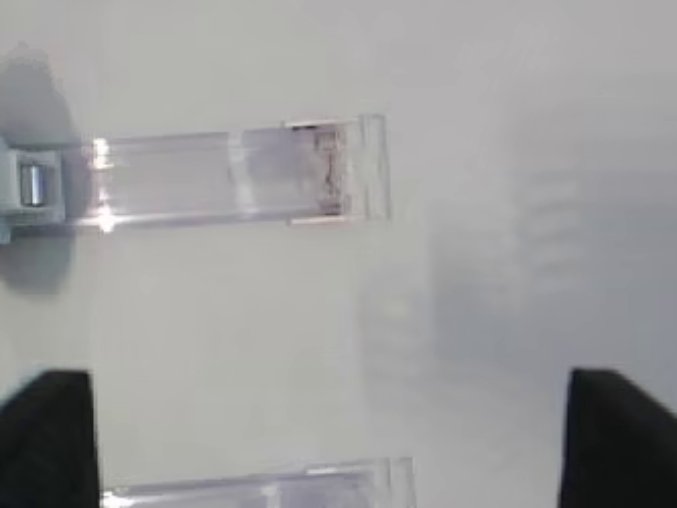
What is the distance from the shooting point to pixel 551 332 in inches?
14.05

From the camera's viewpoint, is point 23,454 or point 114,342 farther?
point 114,342

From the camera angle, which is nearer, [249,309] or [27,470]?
[27,470]

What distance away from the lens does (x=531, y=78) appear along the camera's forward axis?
0.358 metres

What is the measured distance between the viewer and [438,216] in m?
0.359

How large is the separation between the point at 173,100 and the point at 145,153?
22 millimetres

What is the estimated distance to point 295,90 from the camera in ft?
1.182

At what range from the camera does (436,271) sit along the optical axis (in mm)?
358

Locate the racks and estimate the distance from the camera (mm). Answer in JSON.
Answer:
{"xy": [234, 173], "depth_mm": 360}

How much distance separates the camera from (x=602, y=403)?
10.7cm

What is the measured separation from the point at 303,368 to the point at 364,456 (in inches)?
1.50

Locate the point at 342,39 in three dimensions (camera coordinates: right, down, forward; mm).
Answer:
(1, -78, 360)

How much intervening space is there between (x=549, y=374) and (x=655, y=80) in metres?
0.112

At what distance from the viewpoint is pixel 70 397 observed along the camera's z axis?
10.9 centimetres

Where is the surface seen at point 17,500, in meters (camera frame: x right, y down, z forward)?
(-0.030, 0.023, 0.095)

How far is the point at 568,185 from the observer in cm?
35.8

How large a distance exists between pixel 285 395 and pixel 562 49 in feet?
0.525
